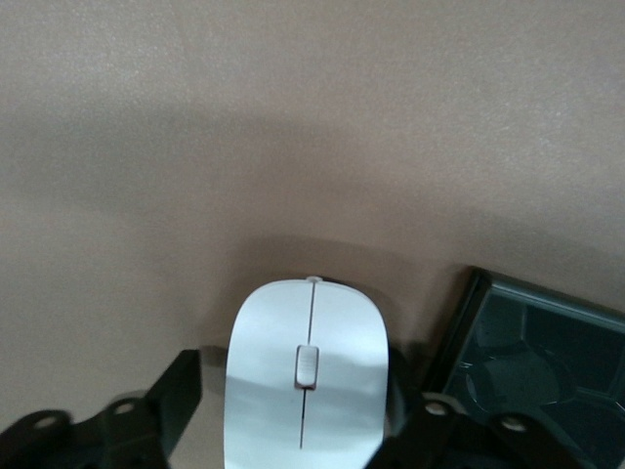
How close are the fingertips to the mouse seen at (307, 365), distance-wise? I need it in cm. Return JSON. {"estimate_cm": 5.0}
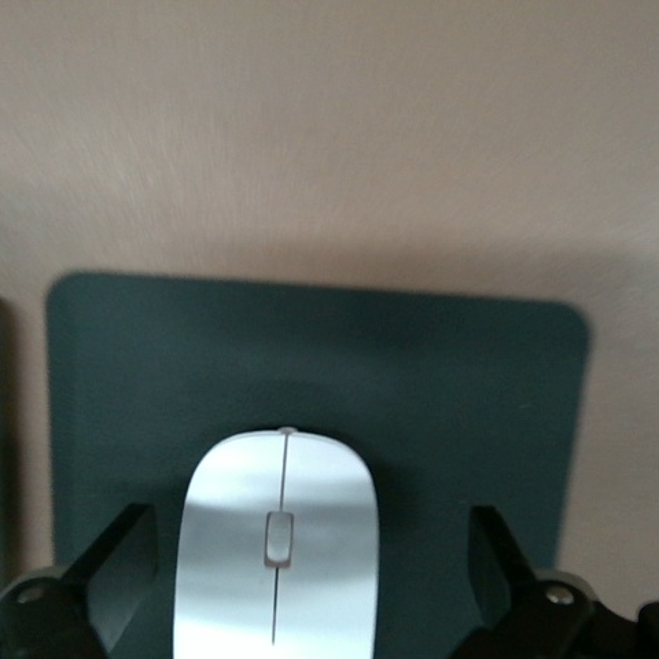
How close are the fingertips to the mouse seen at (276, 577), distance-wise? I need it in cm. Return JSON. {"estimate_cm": 1.7}
